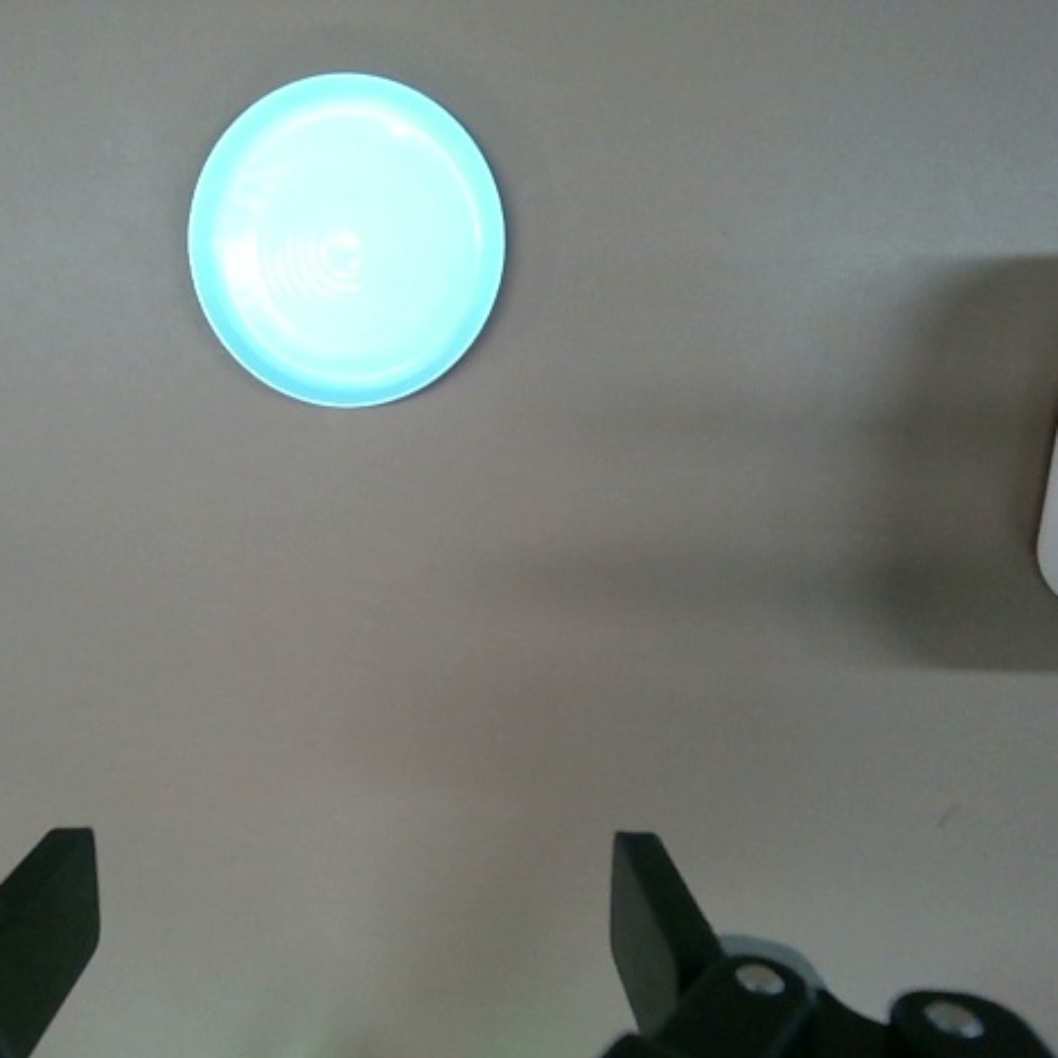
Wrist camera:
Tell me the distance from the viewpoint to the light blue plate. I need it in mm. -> approximately 521 mm
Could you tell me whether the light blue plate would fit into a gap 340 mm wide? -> yes
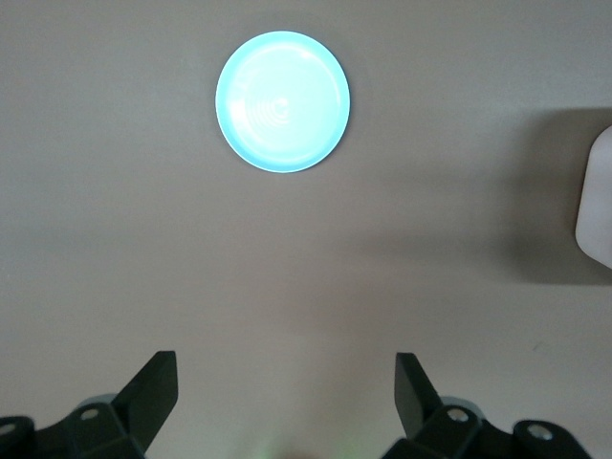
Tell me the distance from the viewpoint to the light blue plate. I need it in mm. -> approximately 521 mm
